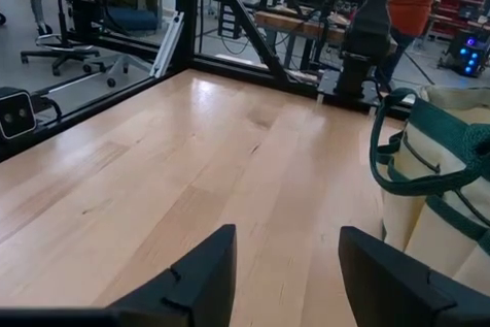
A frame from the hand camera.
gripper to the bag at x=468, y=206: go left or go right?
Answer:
Right.
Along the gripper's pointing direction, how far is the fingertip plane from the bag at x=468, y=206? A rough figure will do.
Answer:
0.08m.
